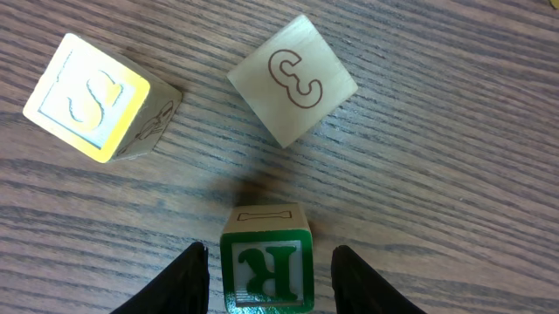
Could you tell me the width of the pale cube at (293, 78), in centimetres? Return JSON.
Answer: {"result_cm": 3.0}
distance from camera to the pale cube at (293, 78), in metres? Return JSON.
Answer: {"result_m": 0.086}
